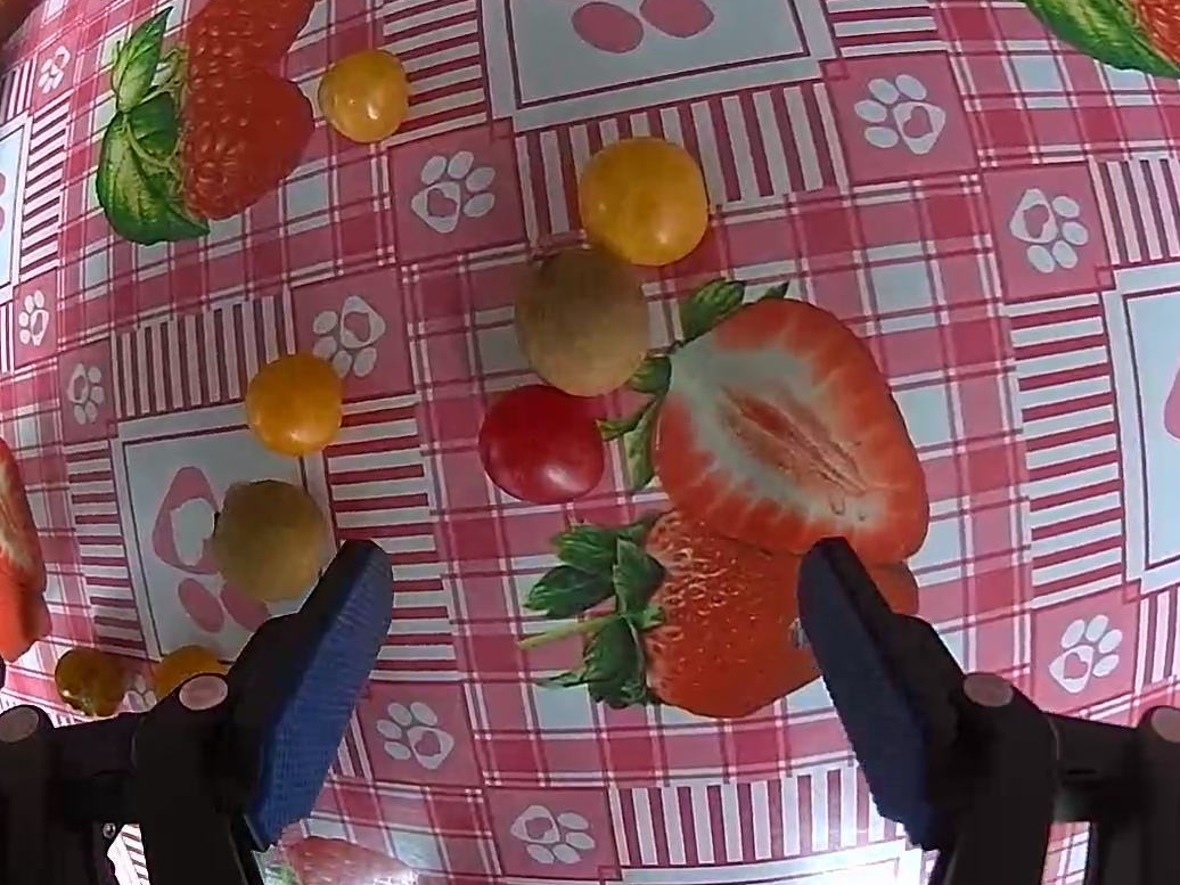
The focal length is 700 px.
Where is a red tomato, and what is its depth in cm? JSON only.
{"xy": [538, 439], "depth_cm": 12.7}
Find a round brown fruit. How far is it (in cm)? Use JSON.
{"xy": [582, 310], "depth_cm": 12.2}
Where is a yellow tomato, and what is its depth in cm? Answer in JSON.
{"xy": [360, 89], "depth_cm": 13.7}
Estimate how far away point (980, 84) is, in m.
0.128
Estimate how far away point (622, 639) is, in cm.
13.9
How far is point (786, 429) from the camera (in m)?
0.134
